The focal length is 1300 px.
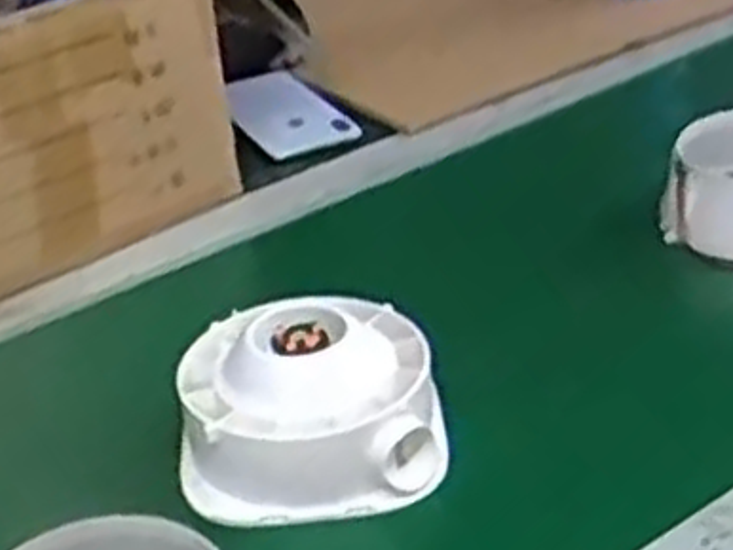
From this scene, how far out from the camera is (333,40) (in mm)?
1322

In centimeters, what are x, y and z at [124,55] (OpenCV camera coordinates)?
(-15.3, -13.7, 83.3)

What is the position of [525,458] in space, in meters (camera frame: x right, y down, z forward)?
(0.125, 0.144, 1.013)

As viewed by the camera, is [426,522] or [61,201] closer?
[61,201]

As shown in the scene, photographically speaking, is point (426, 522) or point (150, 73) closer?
point (150, 73)

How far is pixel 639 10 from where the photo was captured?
46.00 inches

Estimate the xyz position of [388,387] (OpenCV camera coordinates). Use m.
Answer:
(0.011, 0.057, 0.645)

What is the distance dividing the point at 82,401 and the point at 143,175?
27.0cm

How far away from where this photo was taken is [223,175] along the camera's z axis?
35.99 inches

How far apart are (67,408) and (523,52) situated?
0.507 metres

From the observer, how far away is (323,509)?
0.625 meters

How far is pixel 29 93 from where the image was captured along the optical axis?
79.0cm

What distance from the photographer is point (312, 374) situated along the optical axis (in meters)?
0.637

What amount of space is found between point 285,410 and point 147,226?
11.98 inches

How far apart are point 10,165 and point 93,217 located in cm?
7.8

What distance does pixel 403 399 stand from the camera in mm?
643

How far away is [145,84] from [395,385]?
0.310 m

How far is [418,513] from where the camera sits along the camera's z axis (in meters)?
0.997

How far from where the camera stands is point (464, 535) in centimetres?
100.6

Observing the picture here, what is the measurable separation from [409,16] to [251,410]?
70.7 centimetres
